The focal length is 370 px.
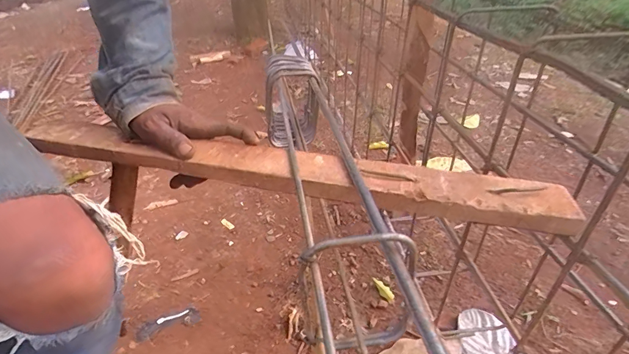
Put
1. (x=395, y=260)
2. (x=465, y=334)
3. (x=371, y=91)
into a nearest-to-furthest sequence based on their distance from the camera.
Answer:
1. (x=395, y=260)
2. (x=465, y=334)
3. (x=371, y=91)

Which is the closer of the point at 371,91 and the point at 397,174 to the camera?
the point at 397,174

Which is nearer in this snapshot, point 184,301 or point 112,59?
point 112,59

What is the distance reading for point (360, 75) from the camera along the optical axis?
4.904 feet

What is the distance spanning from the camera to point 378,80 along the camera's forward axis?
143.8 centimetres

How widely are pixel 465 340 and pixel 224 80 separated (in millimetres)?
1749

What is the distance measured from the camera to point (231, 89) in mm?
1900

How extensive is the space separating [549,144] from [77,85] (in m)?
2.275

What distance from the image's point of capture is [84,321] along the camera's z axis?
1.086 feet

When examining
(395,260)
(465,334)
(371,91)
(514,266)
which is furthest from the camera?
(371,91)

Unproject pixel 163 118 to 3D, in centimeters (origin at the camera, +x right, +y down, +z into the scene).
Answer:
(-15.9, -6.2, 38.3)

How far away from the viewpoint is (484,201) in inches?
12.84

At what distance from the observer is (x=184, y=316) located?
733 millimetres

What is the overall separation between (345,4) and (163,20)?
1.332m

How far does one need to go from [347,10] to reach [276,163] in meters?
1.388

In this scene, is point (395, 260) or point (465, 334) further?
point (465, 334)

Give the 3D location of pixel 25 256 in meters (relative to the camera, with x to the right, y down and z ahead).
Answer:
(-0.228, 0.063, 0.289)

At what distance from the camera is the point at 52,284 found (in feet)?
0.967

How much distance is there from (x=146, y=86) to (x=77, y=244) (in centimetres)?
18.0

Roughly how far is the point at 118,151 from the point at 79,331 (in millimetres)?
177

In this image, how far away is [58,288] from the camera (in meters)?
0.297

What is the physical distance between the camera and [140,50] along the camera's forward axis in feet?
1.306

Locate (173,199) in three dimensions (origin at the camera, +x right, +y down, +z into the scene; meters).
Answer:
(-0.415, 0.065, 1.071)
